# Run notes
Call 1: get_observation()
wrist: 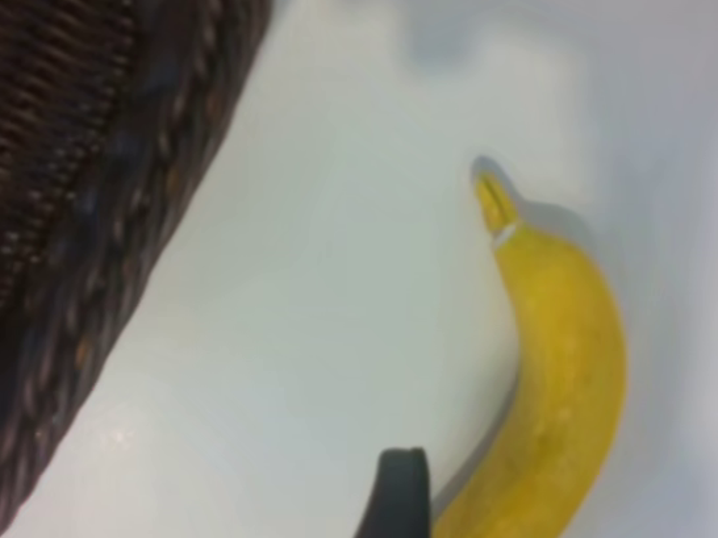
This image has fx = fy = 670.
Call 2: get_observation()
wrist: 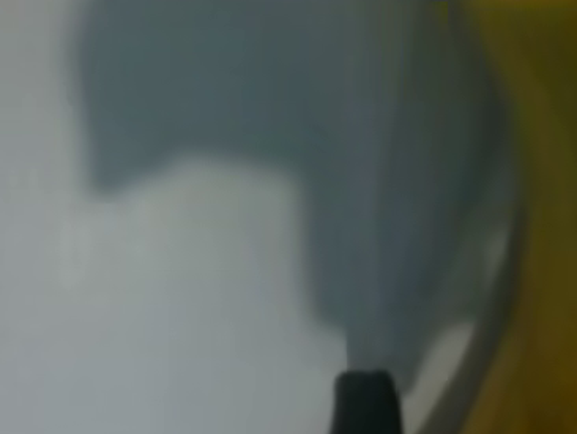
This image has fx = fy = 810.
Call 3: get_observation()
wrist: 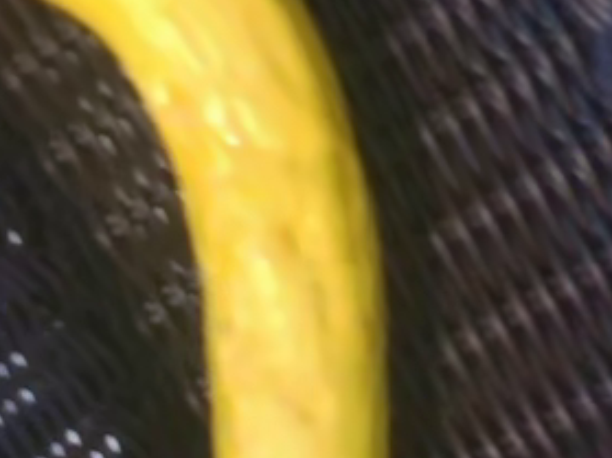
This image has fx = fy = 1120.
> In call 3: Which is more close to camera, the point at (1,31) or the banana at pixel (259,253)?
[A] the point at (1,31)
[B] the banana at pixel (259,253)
[B]
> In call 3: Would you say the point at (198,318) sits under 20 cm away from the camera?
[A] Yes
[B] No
[B]
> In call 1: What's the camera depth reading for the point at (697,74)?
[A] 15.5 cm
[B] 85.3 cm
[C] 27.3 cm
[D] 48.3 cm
[C]
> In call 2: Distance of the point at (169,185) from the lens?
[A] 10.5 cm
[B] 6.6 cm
[A]
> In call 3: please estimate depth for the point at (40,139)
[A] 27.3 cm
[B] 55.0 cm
[A]
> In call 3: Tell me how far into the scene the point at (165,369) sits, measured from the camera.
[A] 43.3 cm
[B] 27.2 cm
[B]
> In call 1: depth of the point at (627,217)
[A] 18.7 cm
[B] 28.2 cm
[B]
